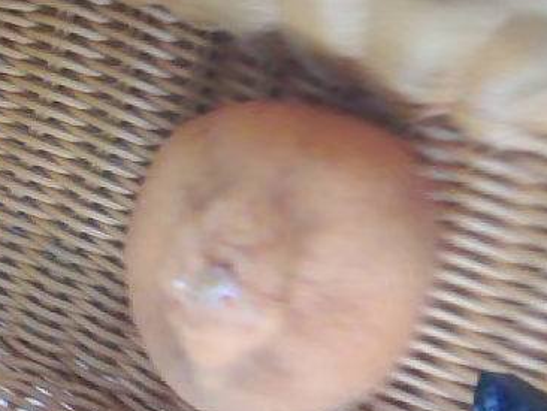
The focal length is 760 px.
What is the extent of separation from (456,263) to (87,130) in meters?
0.121

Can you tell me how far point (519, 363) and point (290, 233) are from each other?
8.9cm

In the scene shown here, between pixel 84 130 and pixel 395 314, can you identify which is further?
pixel 84 130

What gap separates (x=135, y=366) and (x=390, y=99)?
0.118m

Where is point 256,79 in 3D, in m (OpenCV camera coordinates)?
(-0.005, -0.038, 0.231)

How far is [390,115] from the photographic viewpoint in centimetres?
22.1

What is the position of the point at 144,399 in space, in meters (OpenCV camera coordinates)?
(-0.043, 0.065, 0.251)

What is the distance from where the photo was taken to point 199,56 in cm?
23.5

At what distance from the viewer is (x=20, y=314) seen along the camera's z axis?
25.4 cm

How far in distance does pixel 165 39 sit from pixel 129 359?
0.342ft

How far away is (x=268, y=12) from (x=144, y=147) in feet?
0.225

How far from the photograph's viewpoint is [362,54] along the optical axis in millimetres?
197

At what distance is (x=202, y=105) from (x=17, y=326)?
9.9cm

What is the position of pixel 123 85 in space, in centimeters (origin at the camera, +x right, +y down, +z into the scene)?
(-4.7, -3.8, 24.0)

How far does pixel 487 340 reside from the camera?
23.3 cm

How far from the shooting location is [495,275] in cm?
23.0

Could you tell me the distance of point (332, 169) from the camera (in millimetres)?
192

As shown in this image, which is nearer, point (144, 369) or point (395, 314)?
point (395, 314)

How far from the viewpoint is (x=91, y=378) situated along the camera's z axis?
252 millimetres

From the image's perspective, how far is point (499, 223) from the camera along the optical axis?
0.748ft
